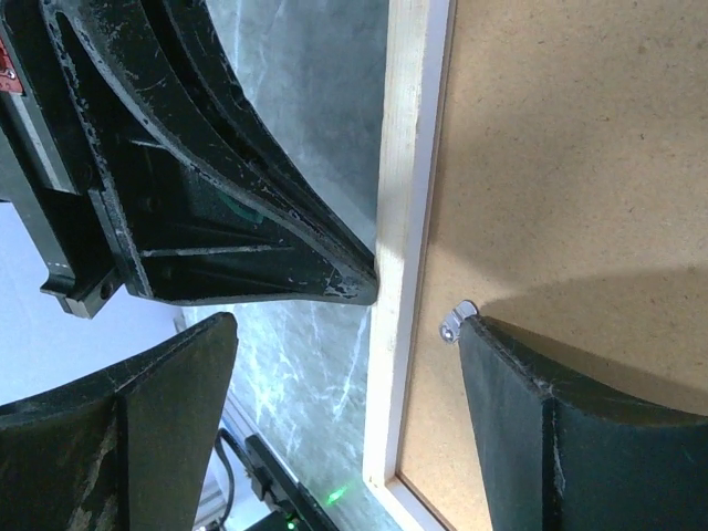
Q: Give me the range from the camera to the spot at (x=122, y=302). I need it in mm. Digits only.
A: 528
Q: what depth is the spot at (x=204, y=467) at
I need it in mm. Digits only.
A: 121
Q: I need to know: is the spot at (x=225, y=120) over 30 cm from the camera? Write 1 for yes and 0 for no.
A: 0
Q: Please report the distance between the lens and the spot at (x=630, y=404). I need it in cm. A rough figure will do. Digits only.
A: 8
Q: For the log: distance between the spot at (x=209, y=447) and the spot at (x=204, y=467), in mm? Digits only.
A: 6
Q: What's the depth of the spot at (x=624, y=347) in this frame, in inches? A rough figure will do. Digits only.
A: 4
